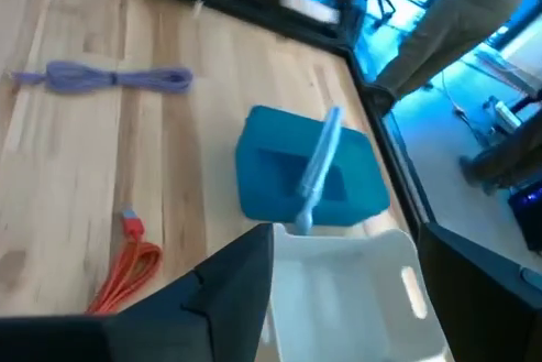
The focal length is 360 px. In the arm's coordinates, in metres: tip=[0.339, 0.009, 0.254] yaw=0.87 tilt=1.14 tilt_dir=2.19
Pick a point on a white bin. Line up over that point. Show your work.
White bin: at (351, 328)
Going straight down, the gripper lands: below the image
Offset right in the image ~ 0.175 m
Offset up in the image ~ 0.077 m
Image right, in the arm's axes = (cos(yaw), sin(yaw)) = (cos(0.87), sin(0.87)) = (0.645, 0.764)
Image up, in the arm's axes = (-sin(yaw), cos(yaw)) = (-0.764, 0.645)
Move = offset right * image right + offset up * image up = 0.175 * (0.645, 0.764) + 0.077 * (-0.764, 0.645) = (0.054, 0.183) m
New position = tip + move = (0.339, 0.009) + (0.054, 0.183) = (0.393, 0.192) m
Length of the move = sqrt(0.054**2 + 0.183**2) = 0.191 m
Lined up already (within 0.02 m)? 0.191 >= 0.02, so no
